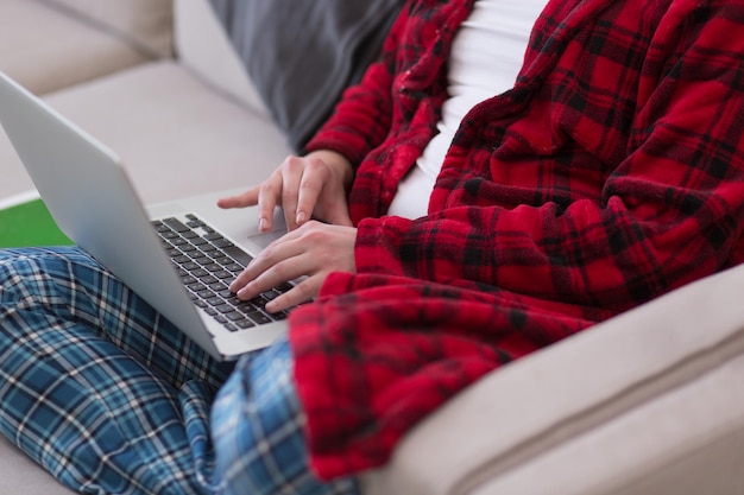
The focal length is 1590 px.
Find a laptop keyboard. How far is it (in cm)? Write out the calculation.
Position in the image: (214, 272)
Opposite edges: (164, 219), (260, 324)
Size in the image = sqrt((260 - 164)^2 + (324 - 219)^2) = 142 px
Physical size: about 16.5 cm
Depth = focal length * physical size / size in the image = 1590 * 16.5 / 142 = 184.8 cm
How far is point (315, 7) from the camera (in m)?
2.448
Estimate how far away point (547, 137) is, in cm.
182.1
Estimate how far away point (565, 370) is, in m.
1.490
